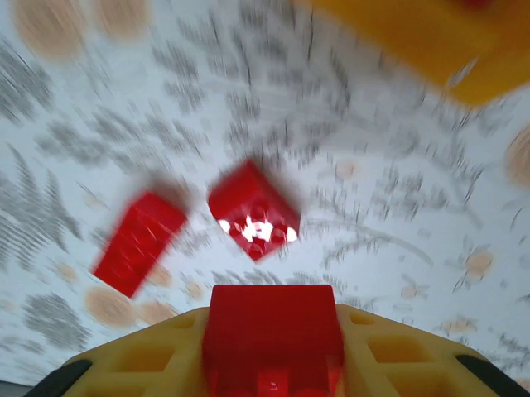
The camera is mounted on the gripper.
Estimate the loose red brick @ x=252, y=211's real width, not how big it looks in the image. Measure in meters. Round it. Around 0.04 m
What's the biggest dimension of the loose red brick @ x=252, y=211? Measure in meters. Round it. Around 0.05 m
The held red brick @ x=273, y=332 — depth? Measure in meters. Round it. Around 0.08 m
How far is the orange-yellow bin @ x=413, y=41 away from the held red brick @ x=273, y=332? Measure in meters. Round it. Around 0.11 m
